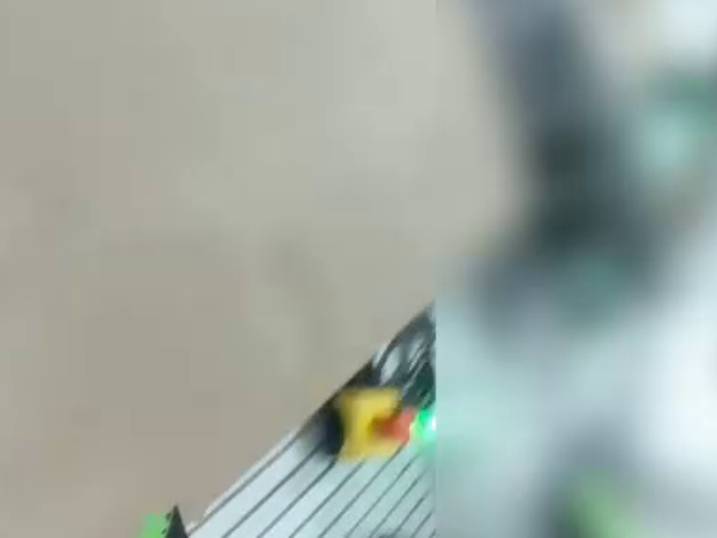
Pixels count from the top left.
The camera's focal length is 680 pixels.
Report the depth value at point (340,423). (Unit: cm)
83.4 cm
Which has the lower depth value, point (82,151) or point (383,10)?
point (82,151)
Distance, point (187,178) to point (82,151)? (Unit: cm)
9.7 cm
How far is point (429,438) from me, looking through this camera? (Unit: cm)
96.8 cm
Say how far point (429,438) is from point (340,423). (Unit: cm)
19.0 cm
